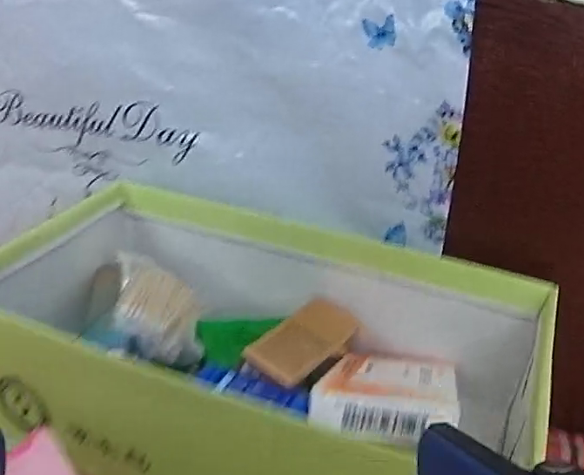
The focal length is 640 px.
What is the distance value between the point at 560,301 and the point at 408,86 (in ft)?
0.48

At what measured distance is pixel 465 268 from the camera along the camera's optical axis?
346 mm

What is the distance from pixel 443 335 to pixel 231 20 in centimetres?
21.7

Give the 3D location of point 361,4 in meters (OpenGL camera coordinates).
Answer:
(0.040, 0.126, -0.336)

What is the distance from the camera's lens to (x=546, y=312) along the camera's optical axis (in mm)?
316

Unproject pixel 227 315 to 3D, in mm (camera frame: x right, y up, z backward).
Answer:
(-41, -50, -416)

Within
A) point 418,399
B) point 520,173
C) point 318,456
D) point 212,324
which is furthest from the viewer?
point 212,324

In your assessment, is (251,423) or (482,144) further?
(482,144)

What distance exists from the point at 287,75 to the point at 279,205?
7.8 centimetres

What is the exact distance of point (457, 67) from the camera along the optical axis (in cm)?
33.0

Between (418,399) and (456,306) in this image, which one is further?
(456,306)

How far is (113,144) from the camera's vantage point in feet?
1.37

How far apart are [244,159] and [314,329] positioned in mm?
111

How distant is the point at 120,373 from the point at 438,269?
18.4cm

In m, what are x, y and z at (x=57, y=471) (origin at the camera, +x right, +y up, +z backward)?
(-0.096, -0.097, -0.245)

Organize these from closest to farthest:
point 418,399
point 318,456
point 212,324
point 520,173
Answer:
point 318,456, point 418,399, point 520,173, point 212,324

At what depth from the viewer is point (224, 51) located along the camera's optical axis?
37.0 cm

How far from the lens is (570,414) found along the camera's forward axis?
0.37m

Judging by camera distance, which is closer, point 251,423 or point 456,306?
point 251,423

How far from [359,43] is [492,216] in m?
0.12

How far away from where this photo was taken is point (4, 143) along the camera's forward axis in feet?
1.47

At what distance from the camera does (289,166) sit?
0.38 m

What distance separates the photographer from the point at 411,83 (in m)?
0.34
